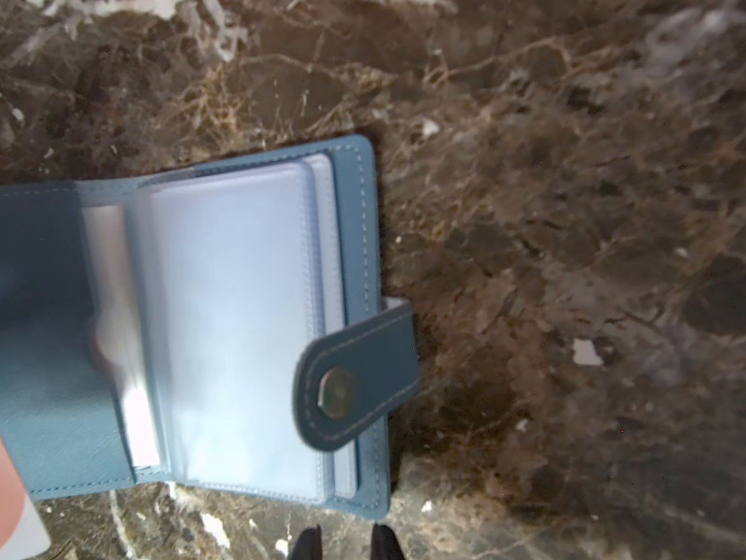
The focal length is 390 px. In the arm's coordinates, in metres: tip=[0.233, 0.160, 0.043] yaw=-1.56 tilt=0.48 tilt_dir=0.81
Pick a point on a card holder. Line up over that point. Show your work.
Card holder: pixel (19, 271)
Where the gripper would land: (366, 493)
Gap right in the image ≈ -0.114 m
Gap up in the image ≈ 0.062 m
Image right, in the arm's axes = (cos(yaw), sin(yaw)) = (cos(-1.56), sin(-1.56)) = (0.011, -1.000)
Image up, in the arm's axes = (-sin(yaw), cos(yaw)) = (1.000, 0.011)
Move = gap right * image right + gap up * image up = -0.114 * (0.011, -1.000) + 0.062 * (1.000, 0.011) = (0.061, 0.115) m
Target = tip + move = (0.233, 0.160) + (0.061, 0.115) = (0.294, 0.275) m
Length of the move = sqrt(0.061^2 + 0.115^2) = 0.130 m
Lined up to begin with (within 0.02 m)? 0.130 >= 0.02, so no
